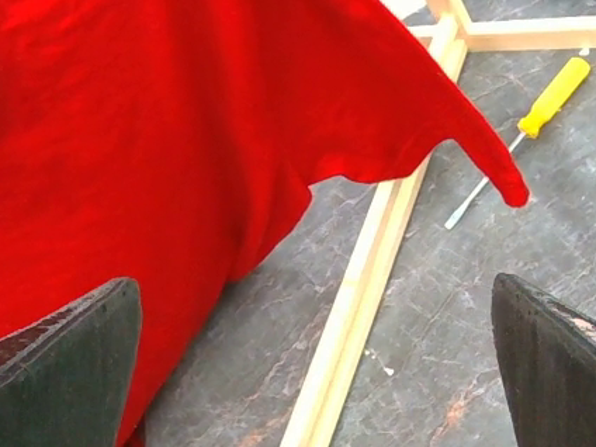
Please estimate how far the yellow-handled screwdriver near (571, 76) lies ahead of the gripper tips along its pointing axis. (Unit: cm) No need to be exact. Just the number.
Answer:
28
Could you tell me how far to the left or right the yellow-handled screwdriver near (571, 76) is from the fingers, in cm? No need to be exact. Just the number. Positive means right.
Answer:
19
